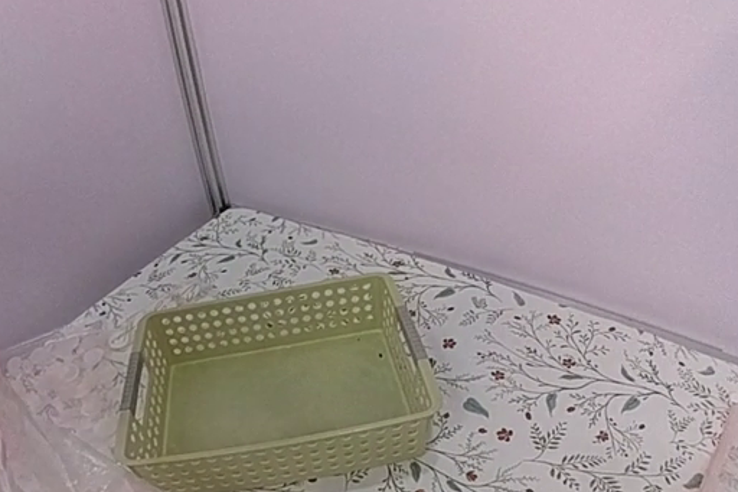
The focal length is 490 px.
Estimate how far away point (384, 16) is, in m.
0.547
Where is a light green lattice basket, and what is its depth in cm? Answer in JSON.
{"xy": [294, 384], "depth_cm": 55.0}
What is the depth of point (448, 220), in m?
0.677
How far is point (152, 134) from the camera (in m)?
0.784
